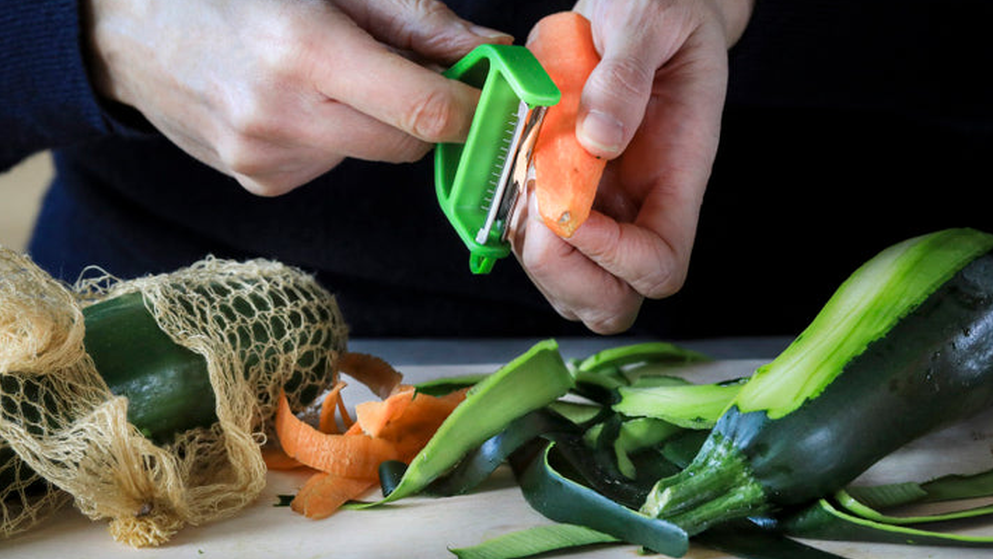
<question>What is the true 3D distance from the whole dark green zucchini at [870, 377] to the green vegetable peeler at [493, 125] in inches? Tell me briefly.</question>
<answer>Close to 6.4 in.</answer>
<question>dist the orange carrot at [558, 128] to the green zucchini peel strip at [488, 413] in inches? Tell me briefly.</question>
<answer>Roughly 4.3 in.</answer>
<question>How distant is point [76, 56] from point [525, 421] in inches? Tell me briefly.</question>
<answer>Around 9.8 in.</answer>
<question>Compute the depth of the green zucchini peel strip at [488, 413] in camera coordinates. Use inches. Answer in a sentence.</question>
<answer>The green zucchini peel strip at [488, 413] sits about 28.3 in away.</answer>
